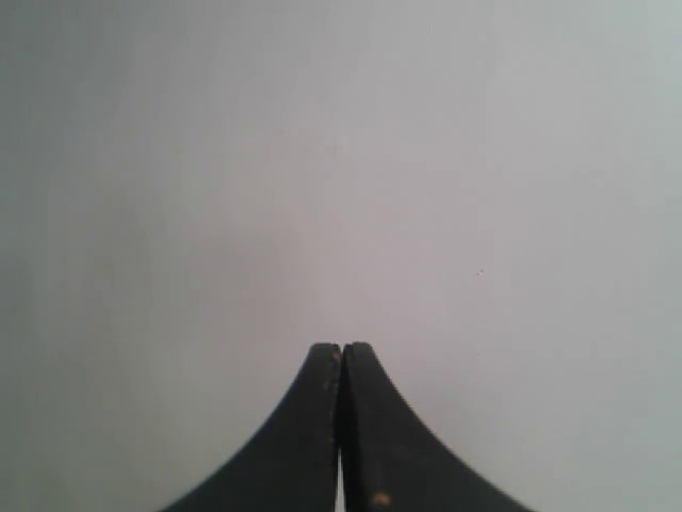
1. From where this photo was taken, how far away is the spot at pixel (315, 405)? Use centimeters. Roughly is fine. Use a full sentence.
The camera sees the spot at pixel (315, 405) at a depth of 9 centimetres.
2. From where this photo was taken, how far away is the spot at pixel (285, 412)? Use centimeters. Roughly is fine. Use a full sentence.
The camera sees the spot at pixel (285, 412) at a depth of 9 centimetres.
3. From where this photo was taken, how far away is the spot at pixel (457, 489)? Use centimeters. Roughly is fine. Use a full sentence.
The camera sees the spot at pixel (457, 489) at a depth of 7 centimetres.
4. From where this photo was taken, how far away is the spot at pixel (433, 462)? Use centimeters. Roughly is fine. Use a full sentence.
The camera sees the spot at pixel (433, 462) at a depth of 7 centimetres.
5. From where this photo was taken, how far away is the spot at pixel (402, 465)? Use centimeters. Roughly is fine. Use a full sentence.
The camera sees the spot at pixel (402, 465) at a depth of 7 centimetres.
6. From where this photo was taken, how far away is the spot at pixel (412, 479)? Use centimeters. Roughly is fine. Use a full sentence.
The camera sees the spot at pixel (412, 479) at a depth of 7 centimetres.
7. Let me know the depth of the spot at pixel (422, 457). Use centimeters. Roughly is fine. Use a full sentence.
The camera is separated from the spot at pixel (422, 457) by 7 centimetres.
